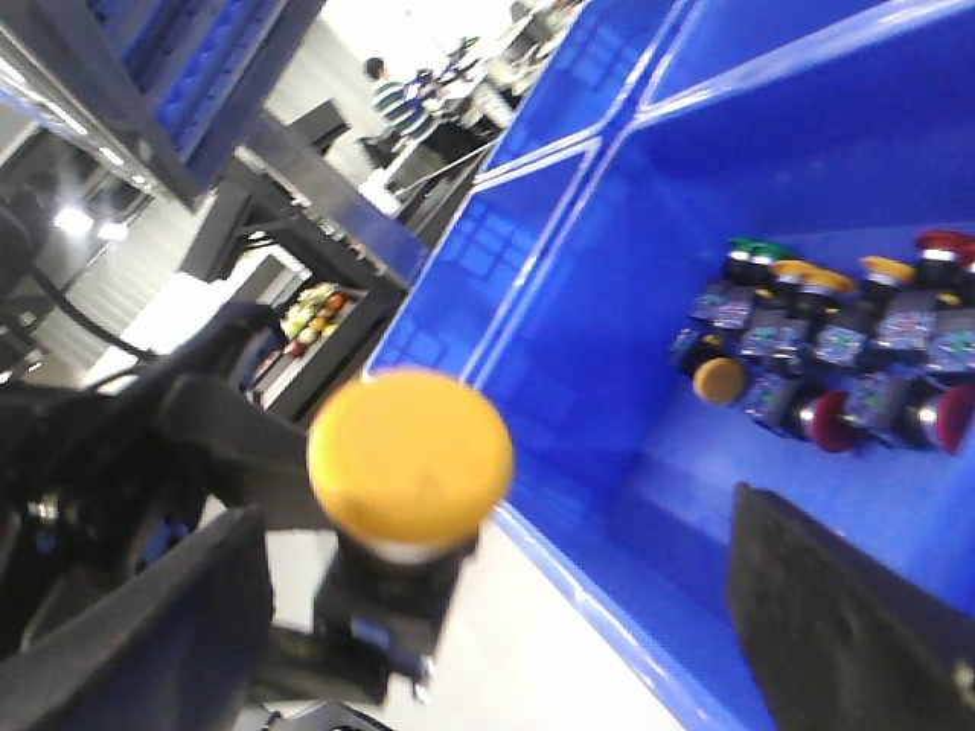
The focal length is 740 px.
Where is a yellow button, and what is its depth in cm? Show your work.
Pixel: (412, 453)
Edges: (307, 449), (513, 464)
Size in pixels = √((513 - 307)² + (464 - 449)²) = 207 px
True size ≈ 4.2 cm
Depth = focal length · true size / size in pixels = 740 · 4.2 / 207 = 15.0 cm
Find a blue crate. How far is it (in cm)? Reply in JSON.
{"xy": [827, 145], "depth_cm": 47.6}
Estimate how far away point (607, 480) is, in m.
0.65
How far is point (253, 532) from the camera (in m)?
0.11
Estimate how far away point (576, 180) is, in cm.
68.7
